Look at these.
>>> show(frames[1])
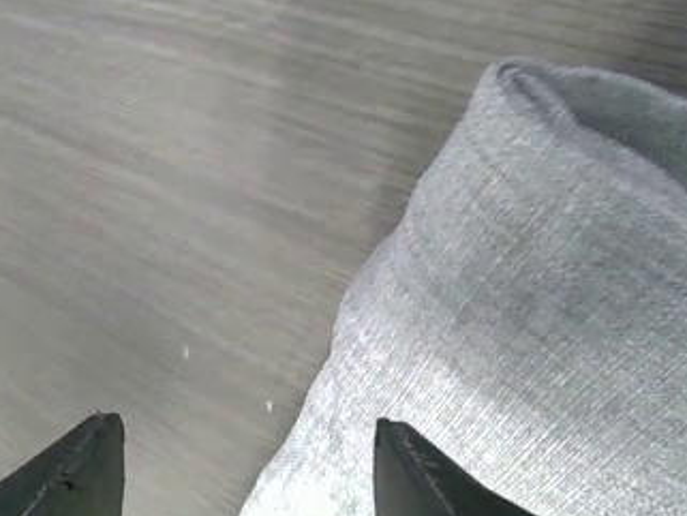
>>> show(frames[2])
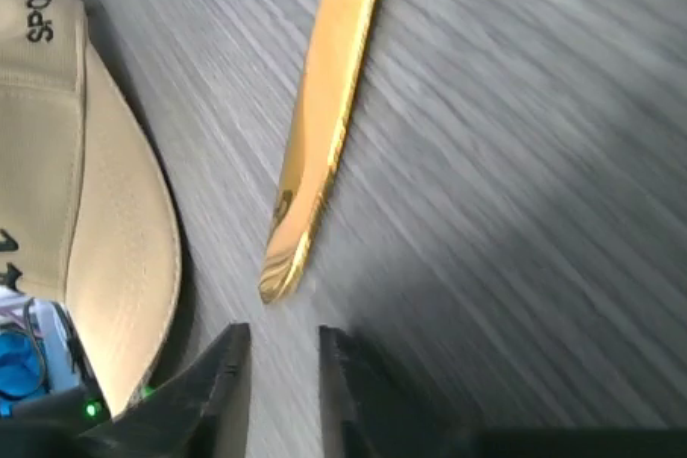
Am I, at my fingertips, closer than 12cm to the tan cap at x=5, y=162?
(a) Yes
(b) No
(b) No
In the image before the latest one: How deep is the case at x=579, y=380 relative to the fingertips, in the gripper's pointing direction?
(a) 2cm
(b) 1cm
(b) 1cm
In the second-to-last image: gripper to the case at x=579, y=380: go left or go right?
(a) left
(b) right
(b) right
